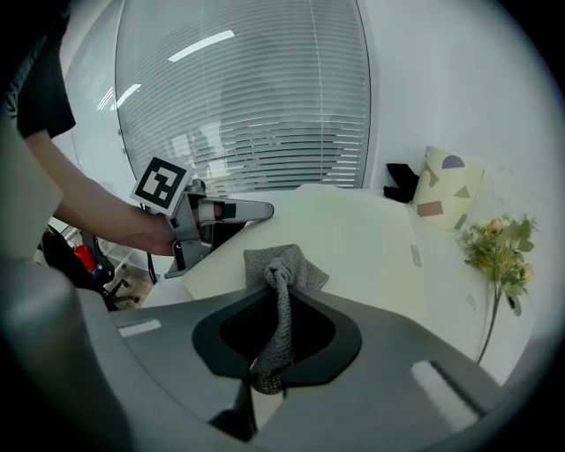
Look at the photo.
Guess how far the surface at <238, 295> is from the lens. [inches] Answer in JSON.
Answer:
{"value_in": 3.3}
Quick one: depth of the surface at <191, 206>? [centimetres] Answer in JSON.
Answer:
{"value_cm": 14.7}
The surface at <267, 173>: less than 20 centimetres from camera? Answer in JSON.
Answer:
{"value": false}
